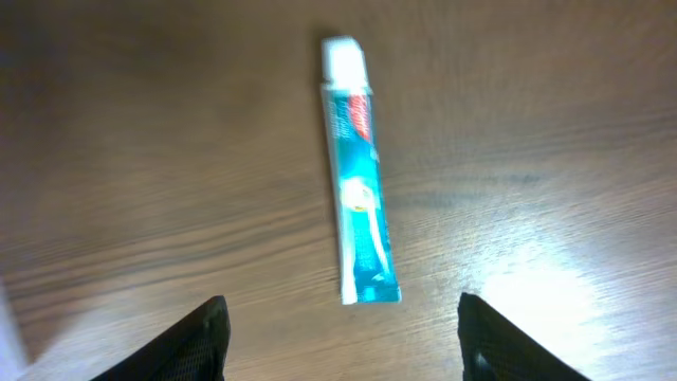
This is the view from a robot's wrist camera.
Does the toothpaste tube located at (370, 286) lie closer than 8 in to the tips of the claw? yes
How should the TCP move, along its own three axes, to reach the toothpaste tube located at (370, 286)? 0.8 in right, 2.8 in down, 3.8 in forward
